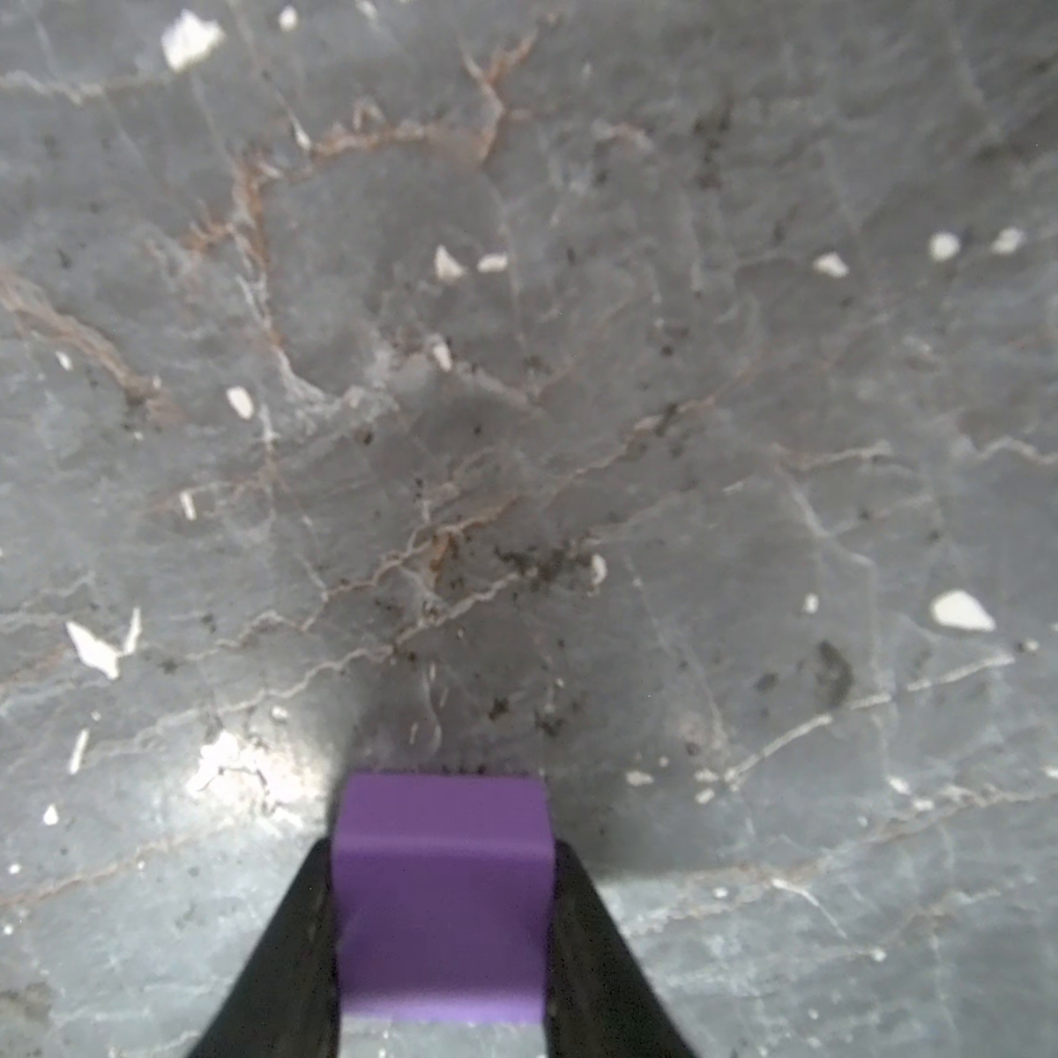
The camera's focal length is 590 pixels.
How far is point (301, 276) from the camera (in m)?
0.075
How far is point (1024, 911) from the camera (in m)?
0.097
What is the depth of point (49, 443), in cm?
8.1
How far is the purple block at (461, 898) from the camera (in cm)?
7.9
